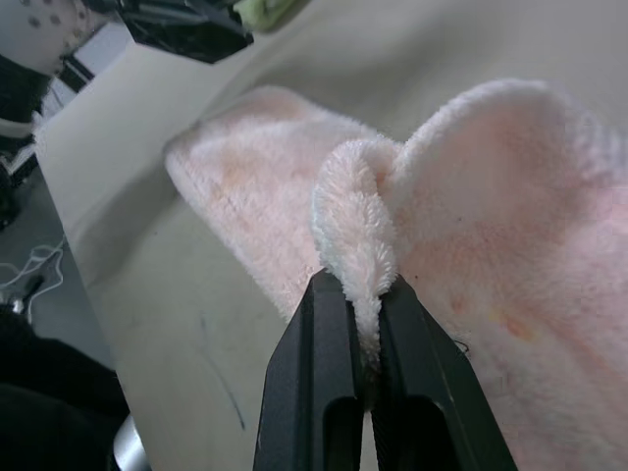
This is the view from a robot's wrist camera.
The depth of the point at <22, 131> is 27.1cm.
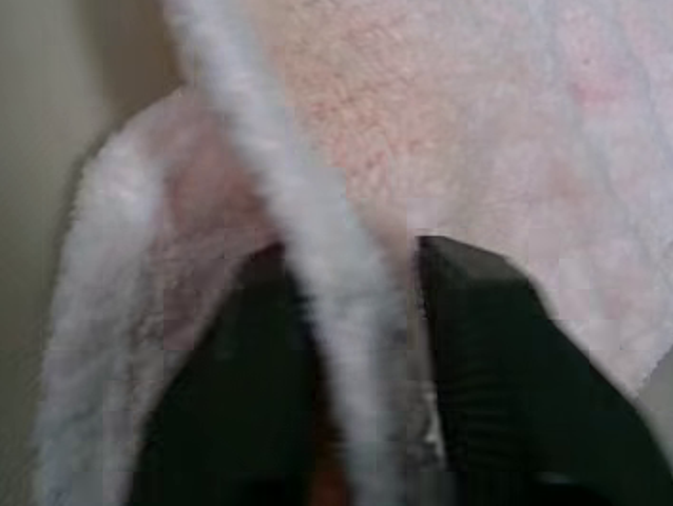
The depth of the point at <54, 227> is 9.2cm.
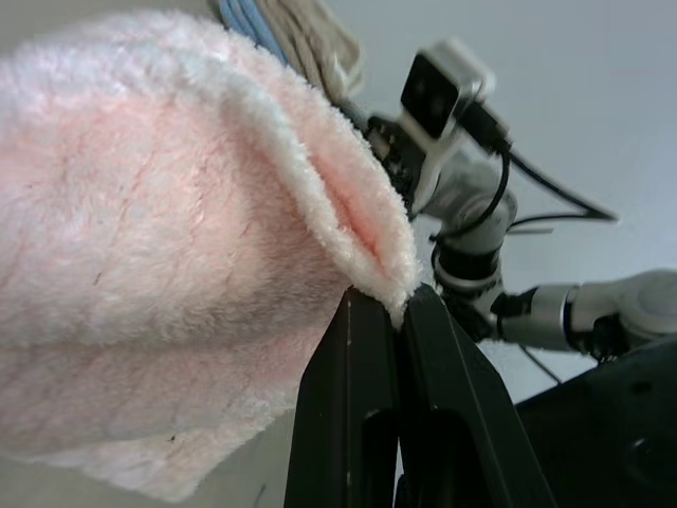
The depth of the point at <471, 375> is 6.6cm.
